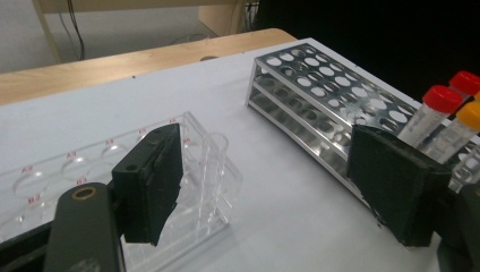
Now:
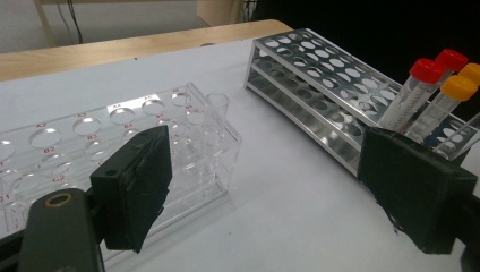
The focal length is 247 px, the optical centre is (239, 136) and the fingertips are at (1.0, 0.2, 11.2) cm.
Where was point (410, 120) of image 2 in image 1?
[423, 144]
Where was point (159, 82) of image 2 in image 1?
[157, 102]
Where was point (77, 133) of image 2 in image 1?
[66, 175]
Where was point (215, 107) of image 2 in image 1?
[215, 143]
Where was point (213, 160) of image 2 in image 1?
[214, 196]
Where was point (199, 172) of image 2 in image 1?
[200, 208]
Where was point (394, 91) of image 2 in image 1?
[404, 111]
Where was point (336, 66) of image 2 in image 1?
[342, 85]
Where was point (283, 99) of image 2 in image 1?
[285, 117]
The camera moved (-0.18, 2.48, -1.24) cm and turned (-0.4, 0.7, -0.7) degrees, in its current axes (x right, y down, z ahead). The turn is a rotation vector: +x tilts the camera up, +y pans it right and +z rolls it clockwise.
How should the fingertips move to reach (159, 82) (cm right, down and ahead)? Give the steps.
Same point in image 1: (157, 102)
Lens distortion: small
Without the rotation = (157, 102) rotated by (0.4, -0.7, 0.7) degrees = (154, 99)
Disparity in y = 99 - 82 = 17 px
Pixels from centre = 99 - 136 = -37 px
Depth = (focal length × move down - pixels from centre × move ahead) / disparity = (247 × 2.48 - (-37) × (-1.24)) / 17 = (612.56 - 45.88) / 17 = 566.68 / 17 = 33.3 cm
Right of the camera ≈ -11.0 cm
Down from the camera ≈ -7.3 cm
Offset = (right, down, depth) - fingertips = (-11.0, -7.3, 33.3) - (1.0, 0.2, 11.2) = (-12.0, -7.5, 22.1) cm
Is that point where the fingertips would close? no
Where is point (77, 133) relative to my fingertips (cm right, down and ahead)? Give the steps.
Same point in image 1: (66, 175)
Lens distortion: small
Without the rotation = (66, 175) rotated by (0.4, -0.7, 0.7) degrees = (61, 171)
Disparity in y = 171 - 133 = 38 px
Pixels from centre = 171 - 136 = 35 px
Depth = (focal length × move down - pixels from centre × move ahead) / disparity = (247 × 2.48 - 35 × (-1.24)) / 38 = (612.56 - (-43.4)) / 38 = 655.96 / 38 = 17.3 cm
Right of the camera ≈ -11.5 cm
Down from the camera ≈ -0.2 cm
Offset = (right, down, depth) - fingertips = (-11.5, -0.2, 17.3) - (1.0, 0.2, 11.2) = (-12.5, -0.4, 6.1) cm
Is that point where the fingertips would close? no
